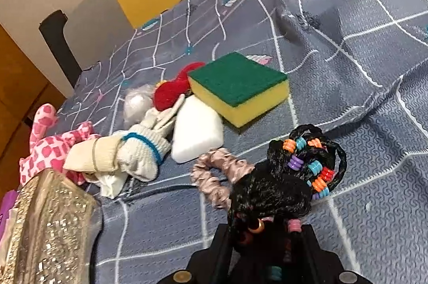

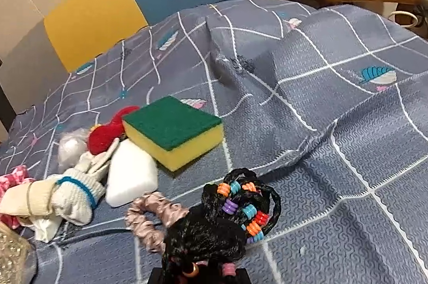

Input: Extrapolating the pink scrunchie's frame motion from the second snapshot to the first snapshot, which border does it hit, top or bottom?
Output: Top.
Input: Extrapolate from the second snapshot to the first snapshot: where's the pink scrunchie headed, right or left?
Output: Right.
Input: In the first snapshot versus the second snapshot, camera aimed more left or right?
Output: Left.
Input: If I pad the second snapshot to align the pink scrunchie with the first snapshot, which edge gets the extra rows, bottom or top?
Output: Bottom.
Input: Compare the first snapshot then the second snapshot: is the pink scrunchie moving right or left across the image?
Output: Left.
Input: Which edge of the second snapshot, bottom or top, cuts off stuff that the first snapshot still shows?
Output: Bottom.
